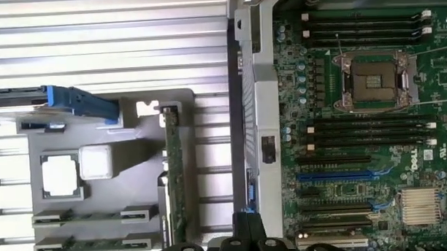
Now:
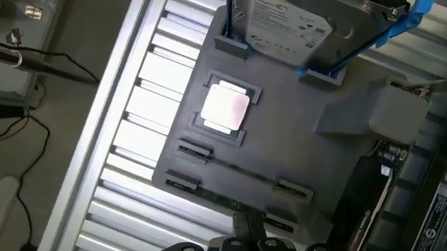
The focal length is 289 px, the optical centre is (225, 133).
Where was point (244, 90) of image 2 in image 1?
[69, 157]
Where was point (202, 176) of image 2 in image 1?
[71, 233]
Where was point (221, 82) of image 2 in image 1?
[49, 158]
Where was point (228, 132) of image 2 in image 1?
[71, 193]
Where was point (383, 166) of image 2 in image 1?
[164, 178]
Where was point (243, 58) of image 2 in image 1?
[62, 131]
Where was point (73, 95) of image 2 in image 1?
hidden
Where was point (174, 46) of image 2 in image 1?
[10, 143]
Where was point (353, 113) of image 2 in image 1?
hidden
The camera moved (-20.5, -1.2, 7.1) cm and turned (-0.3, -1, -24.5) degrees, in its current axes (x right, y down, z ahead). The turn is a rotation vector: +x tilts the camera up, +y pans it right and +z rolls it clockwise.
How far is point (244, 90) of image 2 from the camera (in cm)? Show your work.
In image 1: (69, 157)
Lens distortion: small
Without the rotation = (69, 157) rotated by (0.3, 1, 24.5) degrees = (80, 90)
Shift in x = 80 - 244 = -164 px
Pixels from centre = 80 - 225 = -145 px
Depth = (focal length × move right - pixels from centre × move ahead) / shift = (289 × (-20.5) - (-145) × 7.1) / (-164) = (-5924.5 - (-1029.5)) / (-164) = -4895 / (-164) = 29.8 cm
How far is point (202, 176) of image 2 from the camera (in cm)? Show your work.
In image 1: (71, 233)
Lens distortion: small
Without the rotation = (71, 233) rotated by (0.3, 1, 24.5) degrees = (51, 159)
Shift in x = 51 - 202 = -151 px
Pixels from centre = 51 - 225 = -174 px
Depth = (focal length × move right - pixels from centre × move ahead) / shift = (289 × (-20.5) - (-174) × 7.1) / (-151) = (-5924.5 - (-1235.4)) / (-151) = -4689.1 / (-151) = 31.1 cm
